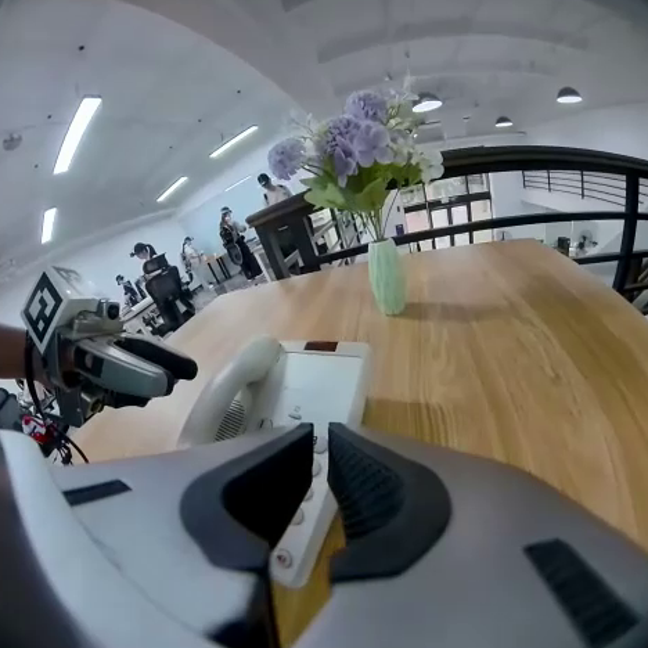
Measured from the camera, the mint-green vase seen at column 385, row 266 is 29.9 centimetres away.
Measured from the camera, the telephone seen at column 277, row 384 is 20.6 centimetres away.
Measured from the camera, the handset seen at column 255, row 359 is 22.1 centimetres away.
